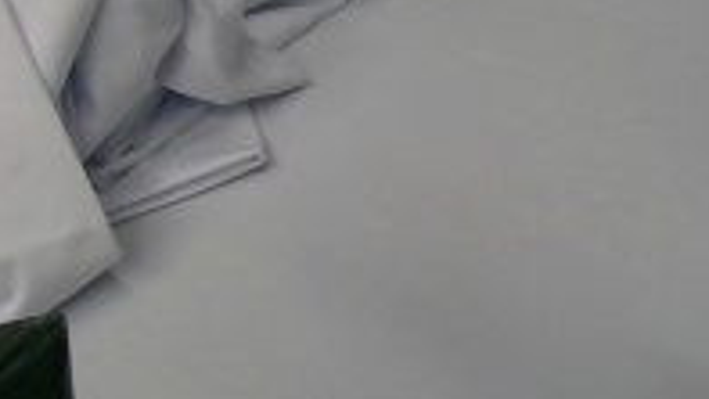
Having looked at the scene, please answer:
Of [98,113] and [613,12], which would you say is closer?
[98,113]

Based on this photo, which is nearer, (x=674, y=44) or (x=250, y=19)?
(x=674, y=44)

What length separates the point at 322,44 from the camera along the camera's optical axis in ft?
0.857

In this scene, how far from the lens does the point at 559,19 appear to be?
9.81 inches

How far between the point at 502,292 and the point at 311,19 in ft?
0.433

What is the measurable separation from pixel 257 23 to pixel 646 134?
0.132 metres

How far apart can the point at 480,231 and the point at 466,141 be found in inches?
1.34

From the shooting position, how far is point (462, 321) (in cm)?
17.4

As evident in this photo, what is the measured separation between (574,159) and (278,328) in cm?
8.8

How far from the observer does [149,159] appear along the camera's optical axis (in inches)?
9.05

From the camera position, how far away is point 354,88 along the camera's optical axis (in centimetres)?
24.2

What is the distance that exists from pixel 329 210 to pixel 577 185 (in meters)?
0.064

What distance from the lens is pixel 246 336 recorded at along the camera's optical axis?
0.599ft

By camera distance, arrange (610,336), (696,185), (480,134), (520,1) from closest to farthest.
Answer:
(610,336)
(696,185)
(480,134)
(520,1)

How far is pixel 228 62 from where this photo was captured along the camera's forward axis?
231 mm

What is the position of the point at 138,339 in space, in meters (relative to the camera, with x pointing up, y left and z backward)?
(-0.034, 0.052, -0.188)

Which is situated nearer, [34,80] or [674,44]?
[34,80]

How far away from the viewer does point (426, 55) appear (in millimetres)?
247

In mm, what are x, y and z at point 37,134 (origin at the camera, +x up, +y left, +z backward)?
(16, 77, -196)

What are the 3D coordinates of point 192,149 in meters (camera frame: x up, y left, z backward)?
(0.014, 0.047, -0.230)

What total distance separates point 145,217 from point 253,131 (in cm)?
4.0

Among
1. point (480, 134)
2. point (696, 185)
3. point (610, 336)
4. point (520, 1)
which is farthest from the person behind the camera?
point (520, 1)

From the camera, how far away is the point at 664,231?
182 mm
